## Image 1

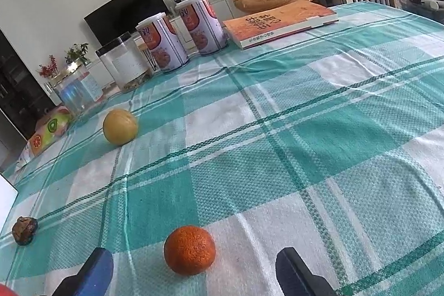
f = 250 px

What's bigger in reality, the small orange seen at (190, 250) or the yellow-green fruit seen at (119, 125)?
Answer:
The yellow-green fruit
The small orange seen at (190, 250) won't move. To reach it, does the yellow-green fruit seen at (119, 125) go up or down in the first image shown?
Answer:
Down
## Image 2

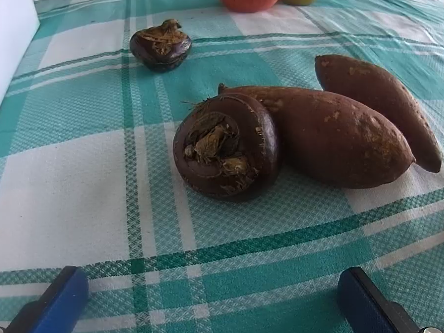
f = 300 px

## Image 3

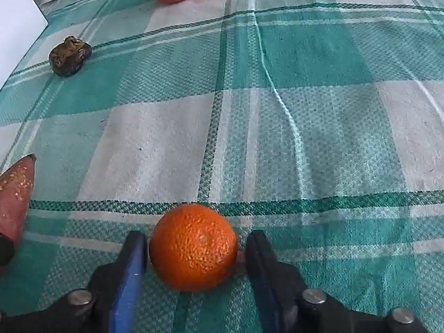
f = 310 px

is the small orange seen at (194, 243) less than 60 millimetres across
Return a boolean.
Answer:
True
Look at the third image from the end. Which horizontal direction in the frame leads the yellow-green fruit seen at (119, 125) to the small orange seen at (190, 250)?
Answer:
Right
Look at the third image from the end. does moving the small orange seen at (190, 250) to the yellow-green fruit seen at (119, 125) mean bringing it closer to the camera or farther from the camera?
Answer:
Farther
